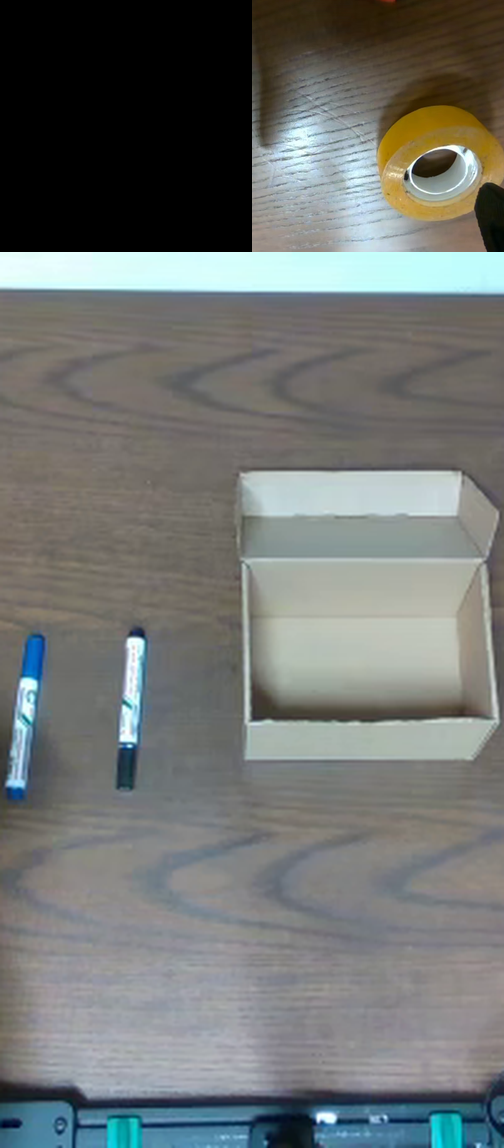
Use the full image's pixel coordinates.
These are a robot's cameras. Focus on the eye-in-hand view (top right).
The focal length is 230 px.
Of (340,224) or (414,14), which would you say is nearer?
(414,14)

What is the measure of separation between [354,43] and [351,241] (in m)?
0.126

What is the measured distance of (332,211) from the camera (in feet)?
0.449

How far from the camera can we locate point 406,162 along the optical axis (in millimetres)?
101

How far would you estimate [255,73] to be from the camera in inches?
3.61

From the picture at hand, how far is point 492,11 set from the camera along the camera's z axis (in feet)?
0.302

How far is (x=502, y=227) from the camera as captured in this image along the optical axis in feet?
0.275

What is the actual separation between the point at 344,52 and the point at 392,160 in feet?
0.163

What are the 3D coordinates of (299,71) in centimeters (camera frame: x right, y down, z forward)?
(-3.3, -2.3, 9.4)

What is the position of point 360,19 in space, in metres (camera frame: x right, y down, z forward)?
(-0.007, -0.041, 0.087)

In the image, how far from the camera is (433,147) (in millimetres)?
98

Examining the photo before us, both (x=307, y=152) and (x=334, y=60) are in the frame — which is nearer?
(x=334, y=60)

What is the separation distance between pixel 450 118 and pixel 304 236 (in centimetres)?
11.8

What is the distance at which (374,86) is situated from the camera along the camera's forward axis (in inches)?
3.99

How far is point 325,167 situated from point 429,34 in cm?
8.0

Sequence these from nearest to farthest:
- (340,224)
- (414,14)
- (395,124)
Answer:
(414,14) < (395,124) < (340,224)

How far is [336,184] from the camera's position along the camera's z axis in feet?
0.415
